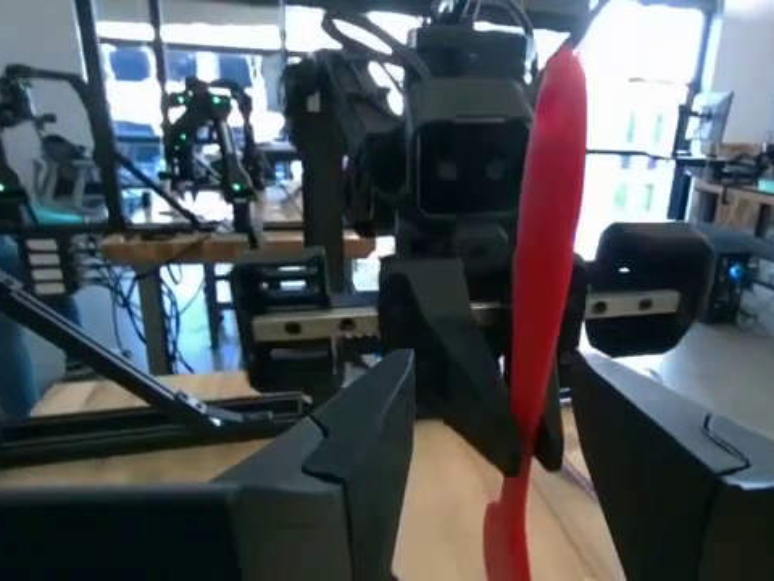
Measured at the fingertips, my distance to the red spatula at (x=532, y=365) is 2.8cm.
